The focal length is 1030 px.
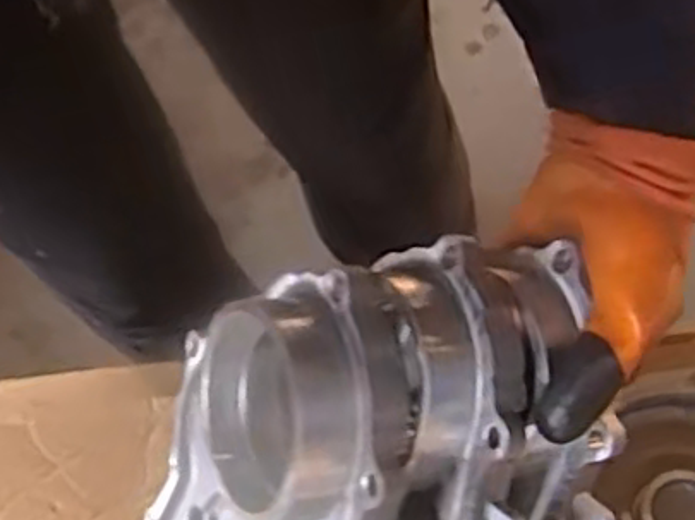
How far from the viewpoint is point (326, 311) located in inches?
16.14

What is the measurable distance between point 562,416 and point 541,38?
143 millimetres

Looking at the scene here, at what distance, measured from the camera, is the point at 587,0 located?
1.237ft

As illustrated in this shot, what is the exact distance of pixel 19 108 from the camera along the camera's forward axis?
1.834ft

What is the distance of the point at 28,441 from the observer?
61.5 centimetres

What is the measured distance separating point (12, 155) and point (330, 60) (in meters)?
0.172

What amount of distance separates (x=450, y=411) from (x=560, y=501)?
0.228ft

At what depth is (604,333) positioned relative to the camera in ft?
1.302

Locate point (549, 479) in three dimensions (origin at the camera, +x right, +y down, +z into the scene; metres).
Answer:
(0.086, 0.094, 0.424)

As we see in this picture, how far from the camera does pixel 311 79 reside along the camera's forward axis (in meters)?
0.590

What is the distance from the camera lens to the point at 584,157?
414mm

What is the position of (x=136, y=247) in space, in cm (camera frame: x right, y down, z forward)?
(-11.2, -0.4, 58.1)

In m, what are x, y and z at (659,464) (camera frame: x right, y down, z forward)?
(0.178, 0.115, 0.559)

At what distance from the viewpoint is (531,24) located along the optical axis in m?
0.394

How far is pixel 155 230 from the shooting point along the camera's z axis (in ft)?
1.953
